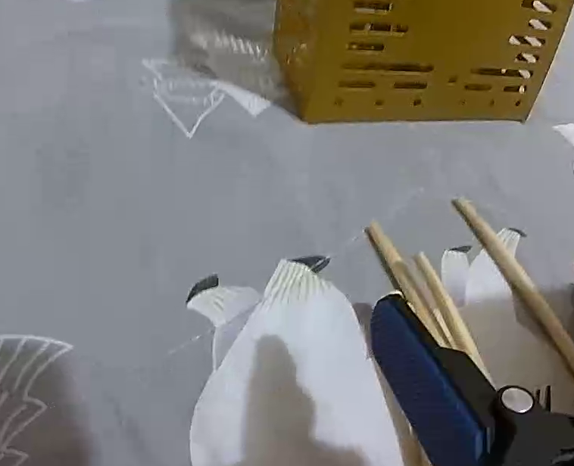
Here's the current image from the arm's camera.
Query: Can you see whether pixel (260, 351) or pixel (84, 100) is farther from the camera?
Result: Pixel (84, 100) sits farther back.
Query: For this photo, is pixel (318, 437) or pixel (357, 32) closer to the camera?
Result: Pixel (318, 437) is nearer the lens.
Query: How far away from the viewer does pixel (88, 377) sit?
Result: 5.4 in from the camera.
Query: Say whether pixel (409, 162) is located less than 20 in from the camera that shot this. Write 1 for yes and 0 for no.
Result: 1
Query: From this vantage point, how far off is pixel (112, 296)?
Result: The depth is 6.1 in.
